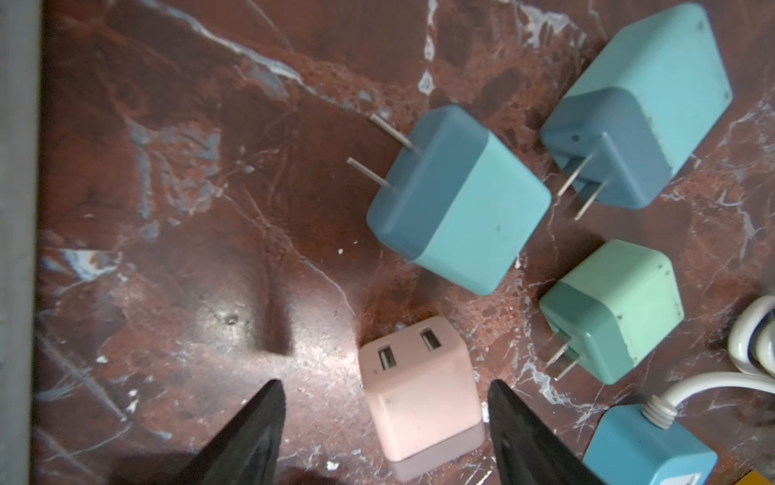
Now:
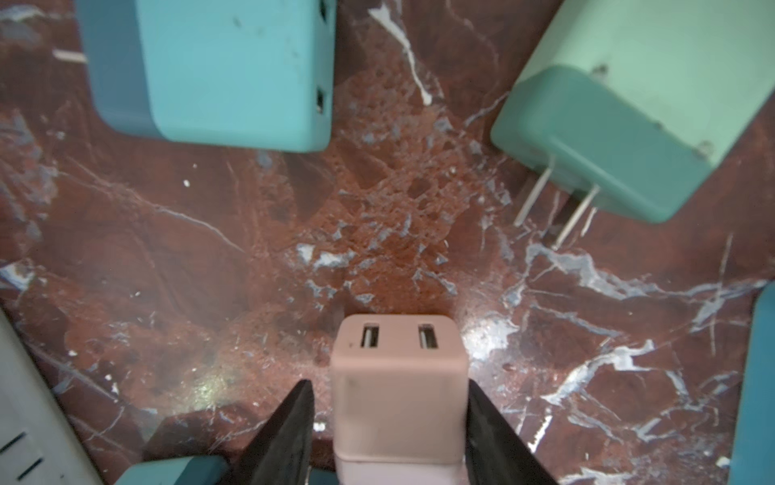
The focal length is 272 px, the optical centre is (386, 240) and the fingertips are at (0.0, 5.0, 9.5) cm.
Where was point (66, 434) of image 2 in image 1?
[22, 449]
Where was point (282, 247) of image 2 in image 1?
[385, 321]
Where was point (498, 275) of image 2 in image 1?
[504, 376]
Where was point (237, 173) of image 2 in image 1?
[384, 260]
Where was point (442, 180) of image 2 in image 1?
[503, 311]
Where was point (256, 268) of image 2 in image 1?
[357, 330]
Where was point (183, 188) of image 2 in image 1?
[335, 253]
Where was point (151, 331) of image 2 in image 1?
[222, 357]
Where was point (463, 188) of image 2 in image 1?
[511, 320]
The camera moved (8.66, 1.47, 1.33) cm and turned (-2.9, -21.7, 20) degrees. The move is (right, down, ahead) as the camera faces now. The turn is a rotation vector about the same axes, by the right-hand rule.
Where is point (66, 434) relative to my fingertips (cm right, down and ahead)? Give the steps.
Match in image 1: (22, 449)
Lens distortion: small
With the camera's turn undone = (22, 449) rotated by (2.9, 21.7, -20) degrees = (281, 441)
Shift in x = 281 - 66 = 215 px
Pixels from centre = 281 - 386 = -105 px
Depth = (focal length * move right - pixels from centre * move ahead) / shift = (272 * 8.66 - (-105) * 1.33) / 215 = (2355.52 - (-139.65)) / 215 = 2495.17 / 215 = 11.6 cm
Right of the camera ~ -13.7 cm
Down from the camera ~ 7.8 cm
From the fingertips = (right, down, depth) - fingertips = (-13.7, 7.8, 11.6) - (0.0, 5.0, 9.5) = (-13.7, 2.8, 2.1) cm
Between the fingers? no
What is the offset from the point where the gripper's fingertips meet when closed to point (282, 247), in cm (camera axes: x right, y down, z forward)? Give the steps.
Match in image 1: (385, 321)
Lens distortion: small
With the camera's turn undone = (385, 321) rotated by (2.9, 21.7, -20) degrees = (519, 289)
Shift in x = 519 - 282 = 237 px
Pixels from centre = 519 - 386 = 133 px
Depth = (focal length * move right - pixels from centre * move ahead) / shift = (272 * 8.66 - 133 * 1.33) / 237 = (2355.52 - 176.89) / 237 = 2178.63 / 237 = 9.2 cm
Right of the camera = (x - centre x) * depth / focal length = (282 - 386) * 9.2 / 272 = -3.5 cm
Down from the camera = (y - centre y) * depth / focal length = (247 - 240) * 9.2 / 272 = 0.2 cm
From the fingertips = (right, down, depth) - fingertips = (-3.5, 0.2, 9.2) - (0.0, 5.0, 9.5) = (-3.5, -4.8, -0.3) cm
Between the fingers? no
